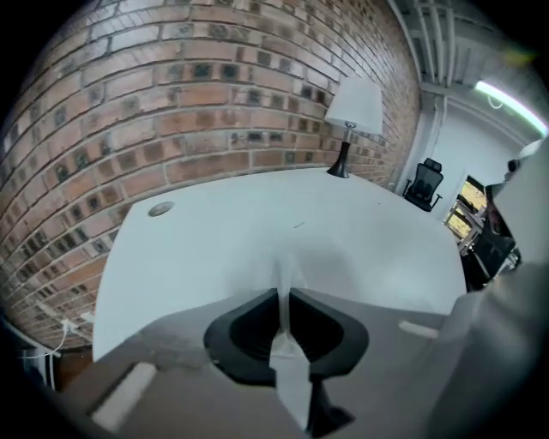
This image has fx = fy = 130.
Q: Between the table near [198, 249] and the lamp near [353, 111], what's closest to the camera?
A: The table
